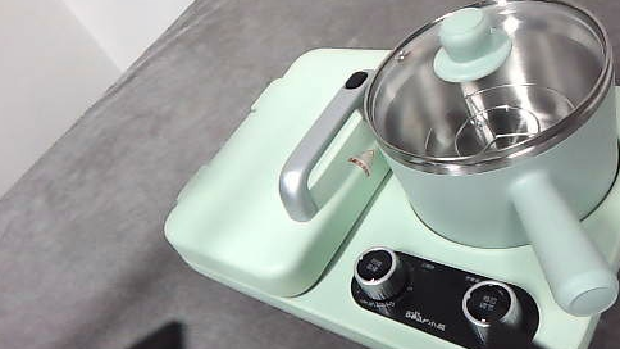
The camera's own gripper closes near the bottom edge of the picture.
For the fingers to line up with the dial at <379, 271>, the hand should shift 1.3 inches right.
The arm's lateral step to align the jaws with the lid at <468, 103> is 3.7 inches right.
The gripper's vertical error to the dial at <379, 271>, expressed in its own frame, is 4.7 inches down.
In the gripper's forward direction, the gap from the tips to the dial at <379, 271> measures 9.8 inches.
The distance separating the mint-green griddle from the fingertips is 13.9 inches.
